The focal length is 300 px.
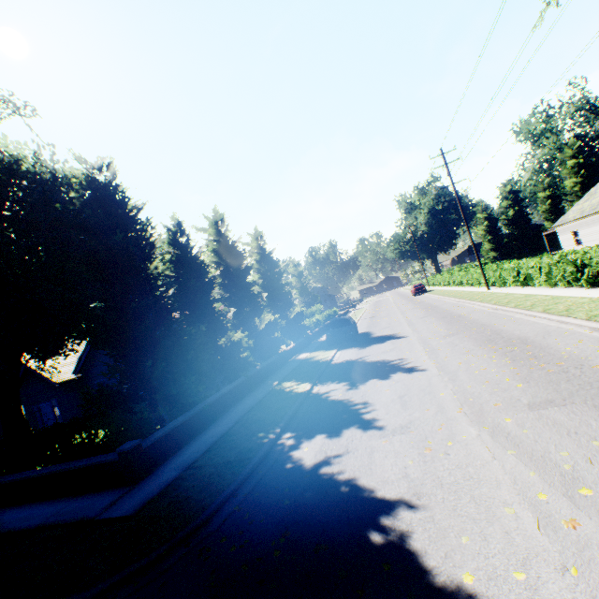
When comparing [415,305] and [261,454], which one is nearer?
[261,454]

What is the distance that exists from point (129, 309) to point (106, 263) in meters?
1.70

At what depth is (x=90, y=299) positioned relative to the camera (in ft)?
35.7

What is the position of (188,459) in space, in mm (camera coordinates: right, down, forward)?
(-2926, 4210, 7902)

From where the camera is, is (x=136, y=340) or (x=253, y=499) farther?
(x=136, y=340)

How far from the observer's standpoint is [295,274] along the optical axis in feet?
230

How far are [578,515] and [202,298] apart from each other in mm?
13729

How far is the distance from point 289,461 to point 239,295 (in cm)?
1369

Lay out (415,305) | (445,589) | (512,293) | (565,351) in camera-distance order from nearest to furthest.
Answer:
1. (445,589)
2. (565,351)
3. (512,293)
4. (415,305)

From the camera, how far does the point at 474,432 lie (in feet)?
17.0

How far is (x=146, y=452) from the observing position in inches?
314

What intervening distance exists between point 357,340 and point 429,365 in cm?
1004

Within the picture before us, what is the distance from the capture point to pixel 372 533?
373 cm

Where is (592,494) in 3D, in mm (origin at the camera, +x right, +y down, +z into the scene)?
(3245, 2158, 3312)

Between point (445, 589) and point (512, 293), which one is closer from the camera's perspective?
point (445, 589)

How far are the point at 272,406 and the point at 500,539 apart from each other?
7.82 metres

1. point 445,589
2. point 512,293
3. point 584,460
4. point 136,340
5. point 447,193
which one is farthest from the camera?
point 447,193

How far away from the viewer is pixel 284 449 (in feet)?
22.8

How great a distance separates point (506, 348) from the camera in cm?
902

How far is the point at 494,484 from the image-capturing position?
3.90 metres

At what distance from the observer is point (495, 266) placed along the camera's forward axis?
23078 mm

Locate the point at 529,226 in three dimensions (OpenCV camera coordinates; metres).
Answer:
(38.93, -12.45, 50.75)

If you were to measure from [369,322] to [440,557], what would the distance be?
2591 cm
